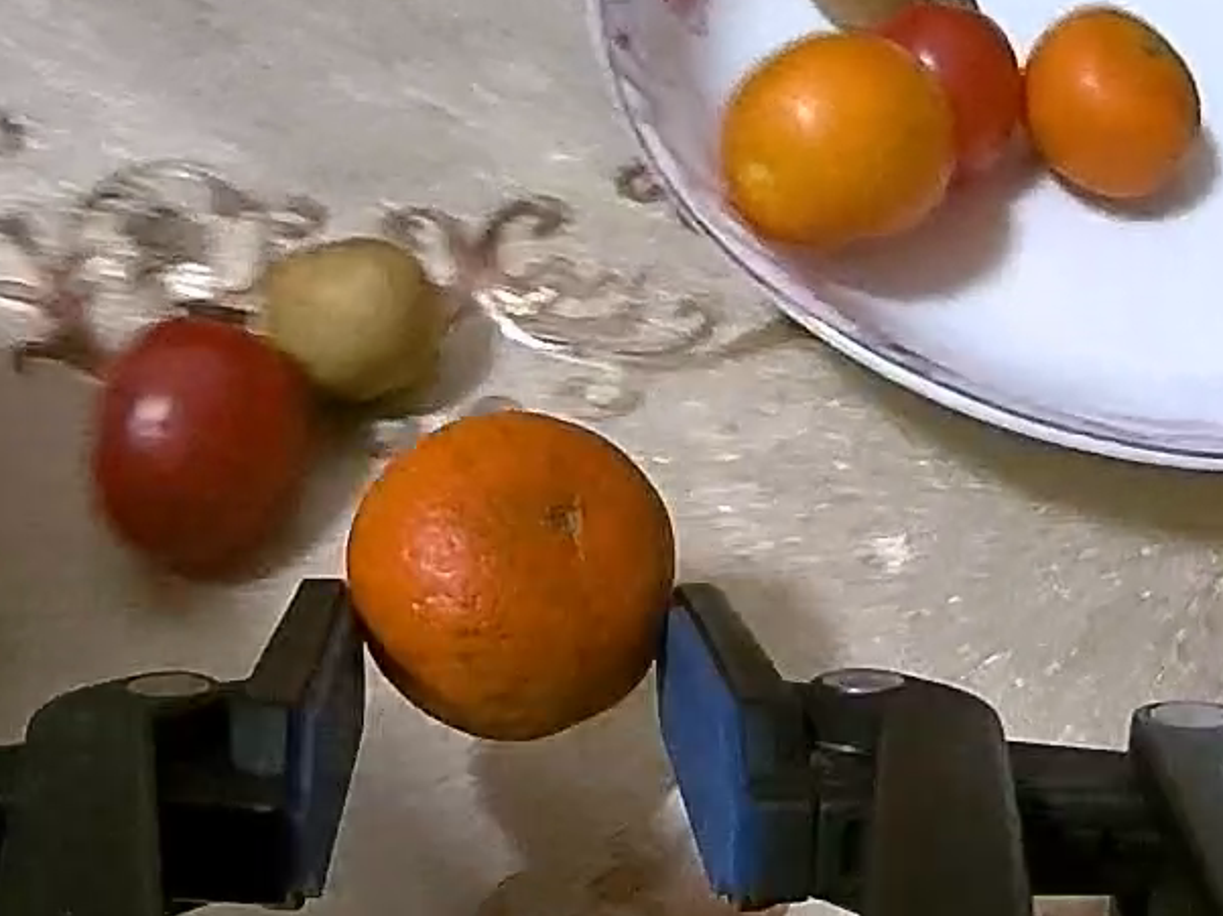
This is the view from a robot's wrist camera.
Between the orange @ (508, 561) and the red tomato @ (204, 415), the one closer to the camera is the orange.
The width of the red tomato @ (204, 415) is 2.9 cm.
